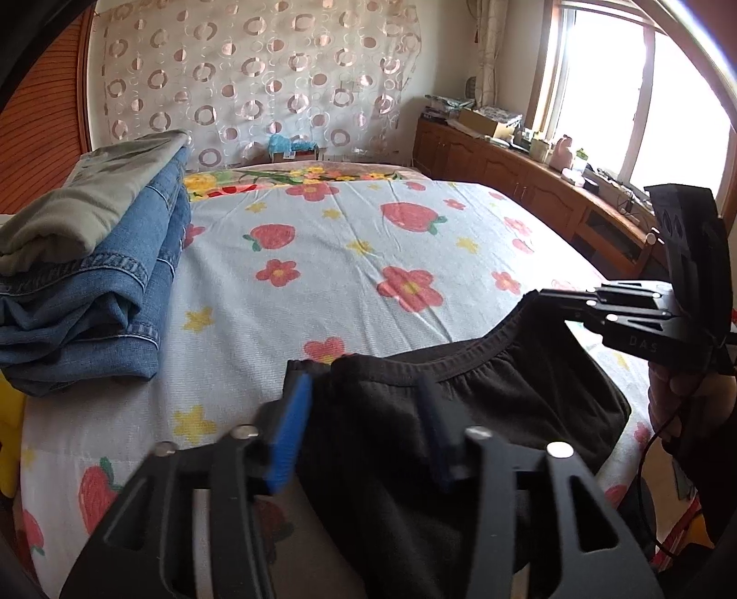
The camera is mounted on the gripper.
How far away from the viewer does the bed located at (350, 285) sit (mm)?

215

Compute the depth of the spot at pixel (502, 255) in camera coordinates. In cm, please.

28.1

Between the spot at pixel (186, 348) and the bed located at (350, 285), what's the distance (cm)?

12.6

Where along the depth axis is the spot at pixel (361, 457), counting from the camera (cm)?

11.4

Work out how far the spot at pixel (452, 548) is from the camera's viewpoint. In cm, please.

8.7

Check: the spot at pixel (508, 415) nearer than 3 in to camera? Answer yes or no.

no

